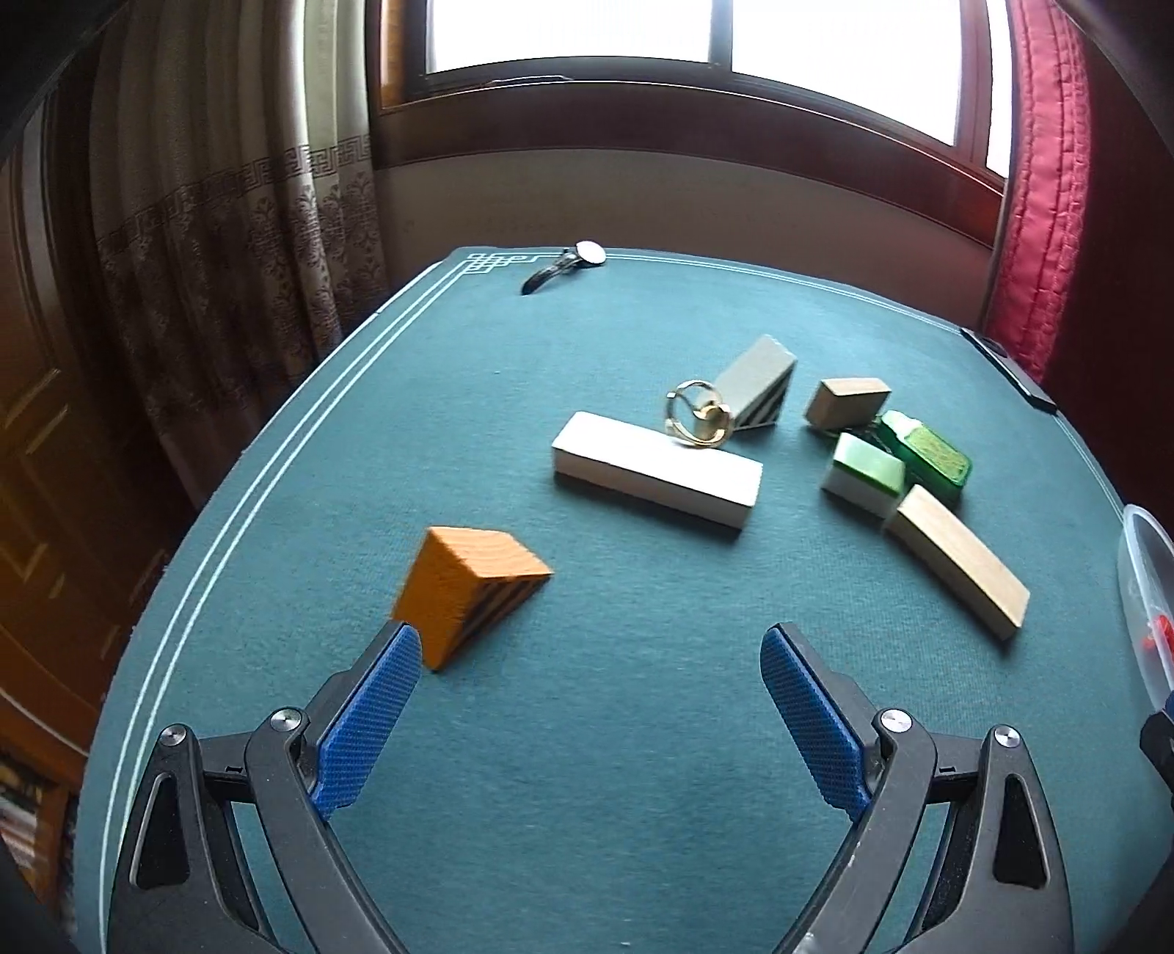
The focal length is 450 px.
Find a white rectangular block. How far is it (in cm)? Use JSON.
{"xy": [654, 470], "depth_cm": 18.8}
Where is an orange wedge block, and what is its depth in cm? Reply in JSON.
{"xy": [470, 591], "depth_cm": 13.6}
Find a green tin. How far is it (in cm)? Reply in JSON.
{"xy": [929, 456], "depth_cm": 19.7}
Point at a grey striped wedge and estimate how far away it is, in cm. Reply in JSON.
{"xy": [756, 382], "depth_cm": 22.0}
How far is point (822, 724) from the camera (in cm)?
7.4
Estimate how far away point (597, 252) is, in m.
0.419
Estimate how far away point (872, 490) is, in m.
0.185
